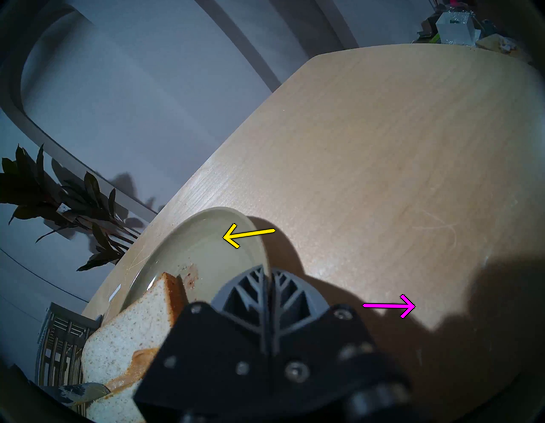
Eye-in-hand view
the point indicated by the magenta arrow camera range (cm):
7.7
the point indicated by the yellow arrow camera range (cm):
16.4
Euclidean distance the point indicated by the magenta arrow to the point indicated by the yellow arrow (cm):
13.0
